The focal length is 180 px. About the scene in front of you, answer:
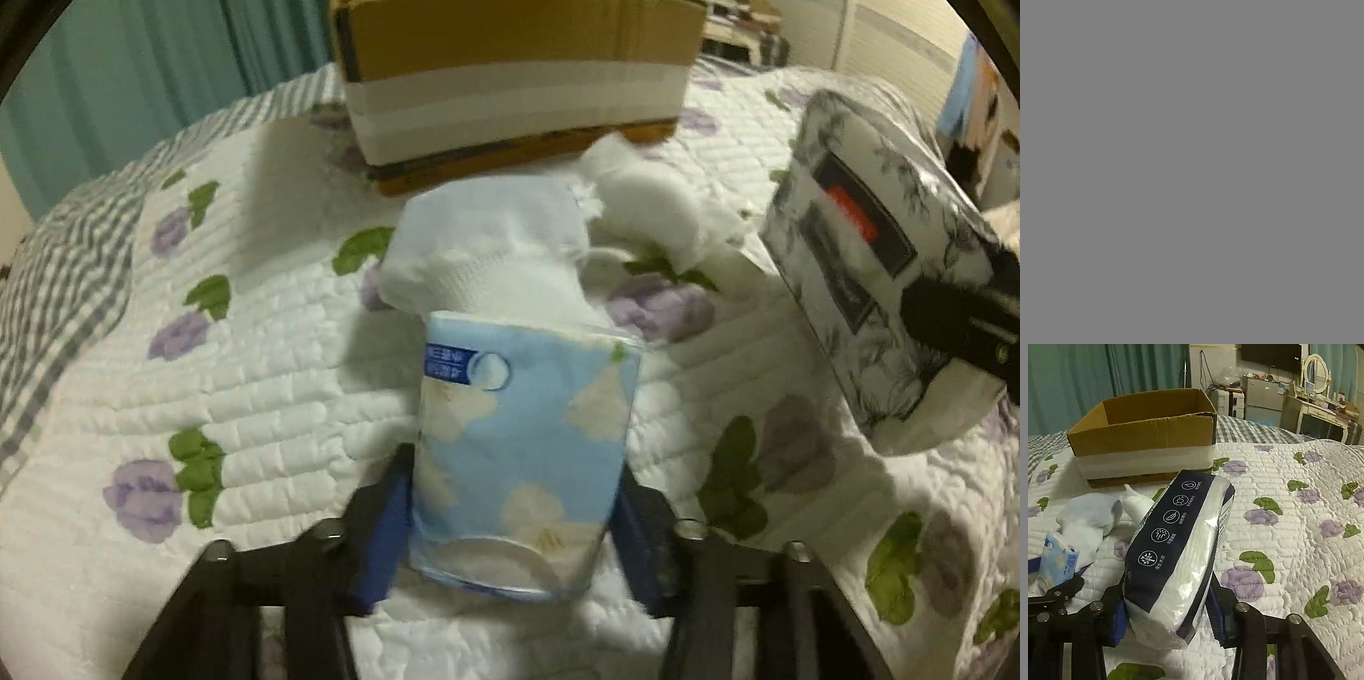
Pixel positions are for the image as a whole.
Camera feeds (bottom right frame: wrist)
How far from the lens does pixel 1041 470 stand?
31.7 centimetres

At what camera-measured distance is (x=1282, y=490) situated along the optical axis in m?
0.29

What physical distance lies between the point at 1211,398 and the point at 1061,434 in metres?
1.58

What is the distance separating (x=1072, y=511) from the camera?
0.624 feet

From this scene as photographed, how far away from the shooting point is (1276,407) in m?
1.49

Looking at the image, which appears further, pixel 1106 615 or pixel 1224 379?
pixel 1224 379

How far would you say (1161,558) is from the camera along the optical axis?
0.288 ft

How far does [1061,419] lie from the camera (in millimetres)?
962

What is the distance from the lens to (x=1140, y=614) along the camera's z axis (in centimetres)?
7.1

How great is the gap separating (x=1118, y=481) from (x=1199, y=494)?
205 millimetres

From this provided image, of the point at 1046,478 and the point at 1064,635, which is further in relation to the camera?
the point at 1046,478

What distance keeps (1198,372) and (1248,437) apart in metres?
1.79

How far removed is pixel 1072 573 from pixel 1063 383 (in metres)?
1.52

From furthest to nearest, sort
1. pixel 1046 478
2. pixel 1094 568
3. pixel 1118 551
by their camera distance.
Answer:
pixel 1046 478
pixel 1118 551
pixel 1094 568

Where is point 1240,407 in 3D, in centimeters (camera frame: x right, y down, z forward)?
(44.1, -97.9, 149.9)

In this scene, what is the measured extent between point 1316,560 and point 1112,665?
0.25m

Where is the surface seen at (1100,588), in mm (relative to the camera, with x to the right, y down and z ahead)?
(-102, 83, 167)

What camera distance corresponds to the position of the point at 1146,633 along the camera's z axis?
7.6cm

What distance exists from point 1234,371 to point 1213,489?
1993 mm

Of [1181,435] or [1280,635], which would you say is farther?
[1181,435]

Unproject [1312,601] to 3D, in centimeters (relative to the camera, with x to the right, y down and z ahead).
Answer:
(13.4, 9.4, 15.6)

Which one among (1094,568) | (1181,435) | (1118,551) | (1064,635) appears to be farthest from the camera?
(1181,435)

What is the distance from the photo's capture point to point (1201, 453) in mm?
257
